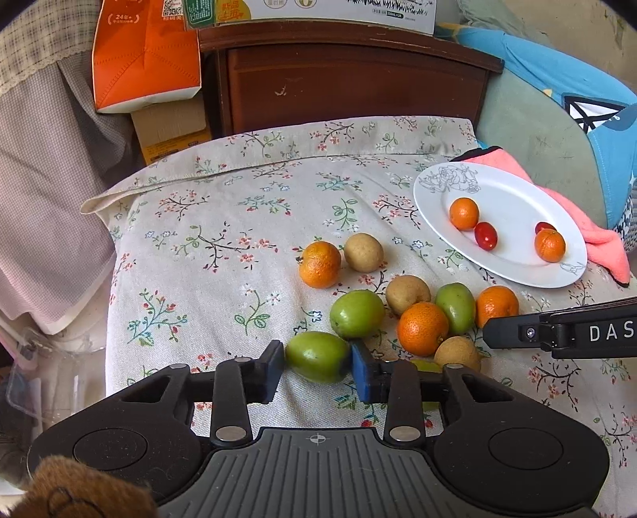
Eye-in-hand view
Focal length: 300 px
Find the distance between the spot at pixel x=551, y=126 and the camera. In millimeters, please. 318 millimeters
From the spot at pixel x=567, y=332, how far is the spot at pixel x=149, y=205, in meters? 0.347 meters
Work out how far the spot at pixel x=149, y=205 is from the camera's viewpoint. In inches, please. 10.6 inches
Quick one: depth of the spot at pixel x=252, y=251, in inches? 9.0 inches
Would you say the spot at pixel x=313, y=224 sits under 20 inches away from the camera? yes
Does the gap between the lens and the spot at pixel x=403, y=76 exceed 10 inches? yes
